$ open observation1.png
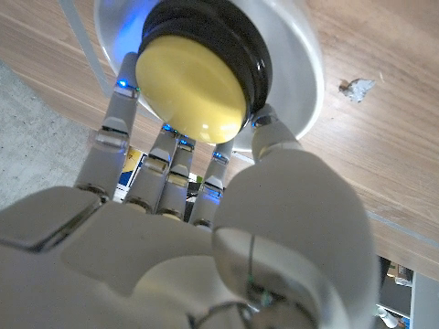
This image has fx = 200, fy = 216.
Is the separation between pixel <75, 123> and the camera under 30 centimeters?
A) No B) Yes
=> A
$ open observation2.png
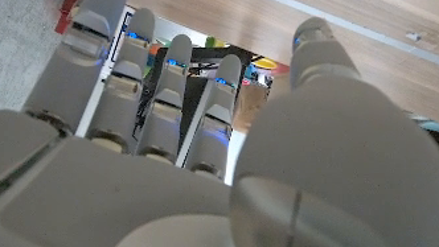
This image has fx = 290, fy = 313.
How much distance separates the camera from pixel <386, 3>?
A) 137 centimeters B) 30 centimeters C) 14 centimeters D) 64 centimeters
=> B
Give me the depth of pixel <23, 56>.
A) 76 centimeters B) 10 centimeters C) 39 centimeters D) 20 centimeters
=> A
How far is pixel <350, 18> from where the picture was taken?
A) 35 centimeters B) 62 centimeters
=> A
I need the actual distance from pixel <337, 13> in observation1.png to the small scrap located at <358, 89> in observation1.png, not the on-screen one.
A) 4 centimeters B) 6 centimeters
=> B
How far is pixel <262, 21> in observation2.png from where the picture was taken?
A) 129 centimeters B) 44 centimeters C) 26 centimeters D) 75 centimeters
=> B
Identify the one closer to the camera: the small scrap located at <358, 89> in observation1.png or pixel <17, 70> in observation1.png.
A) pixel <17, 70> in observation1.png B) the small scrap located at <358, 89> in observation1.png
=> B
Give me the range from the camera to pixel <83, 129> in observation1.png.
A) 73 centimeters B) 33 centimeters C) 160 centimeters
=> A
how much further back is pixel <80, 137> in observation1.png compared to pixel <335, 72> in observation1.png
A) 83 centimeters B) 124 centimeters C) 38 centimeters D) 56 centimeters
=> D
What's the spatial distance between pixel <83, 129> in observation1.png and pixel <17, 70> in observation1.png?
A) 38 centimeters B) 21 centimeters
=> A
